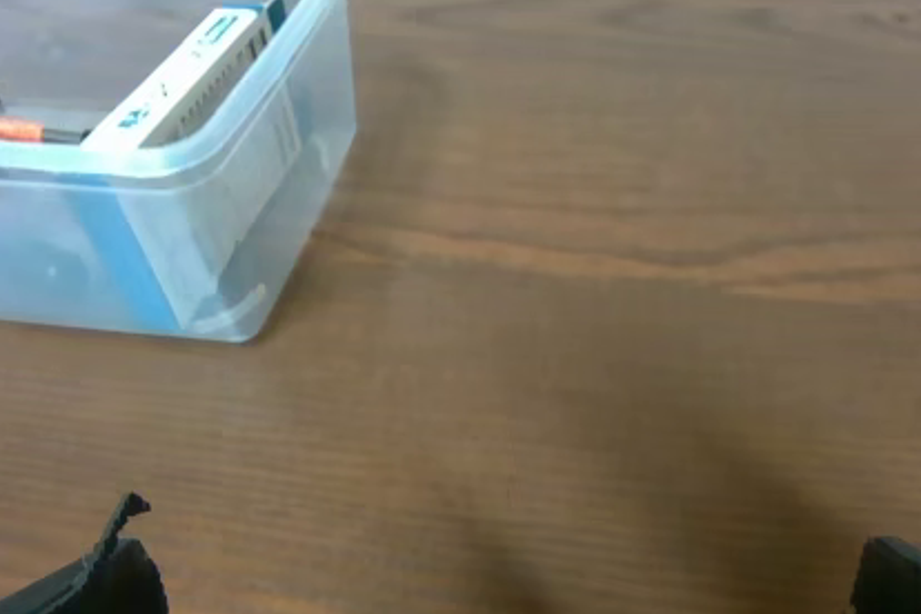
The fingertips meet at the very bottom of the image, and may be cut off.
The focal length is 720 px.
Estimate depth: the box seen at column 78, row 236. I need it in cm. 25.2
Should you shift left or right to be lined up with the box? left
